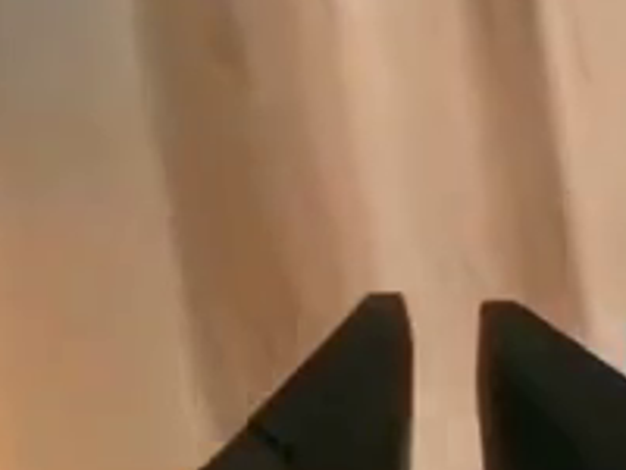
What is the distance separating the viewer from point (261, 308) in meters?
0.223

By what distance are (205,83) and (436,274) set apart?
0.065m

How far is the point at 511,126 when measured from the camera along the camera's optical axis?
216 millimetres

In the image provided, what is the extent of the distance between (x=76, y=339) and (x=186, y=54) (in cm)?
6.7

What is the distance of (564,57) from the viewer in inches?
8.43

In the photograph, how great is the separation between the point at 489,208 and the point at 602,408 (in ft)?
0.464

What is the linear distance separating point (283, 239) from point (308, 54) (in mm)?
40

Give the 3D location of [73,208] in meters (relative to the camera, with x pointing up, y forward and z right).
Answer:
(0.006, 0.225, -0.052)

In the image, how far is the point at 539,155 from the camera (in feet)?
0.709

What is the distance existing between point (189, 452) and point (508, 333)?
0.144m

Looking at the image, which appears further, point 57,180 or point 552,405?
point 57,180

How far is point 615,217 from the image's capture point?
21.6cm

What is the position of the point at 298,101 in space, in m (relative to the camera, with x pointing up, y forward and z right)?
(0.029, 0.219, -0.003)

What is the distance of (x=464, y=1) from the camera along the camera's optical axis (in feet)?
0.705

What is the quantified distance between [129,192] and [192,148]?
1.7cm

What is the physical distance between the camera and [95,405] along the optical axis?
22.8 centimetres

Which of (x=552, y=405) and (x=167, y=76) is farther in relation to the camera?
(x=167, y=76)

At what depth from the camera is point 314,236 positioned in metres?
0.221

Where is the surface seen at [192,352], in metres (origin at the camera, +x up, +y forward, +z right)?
(-0.025, 0.225, -0.026)

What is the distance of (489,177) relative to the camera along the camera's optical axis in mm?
217
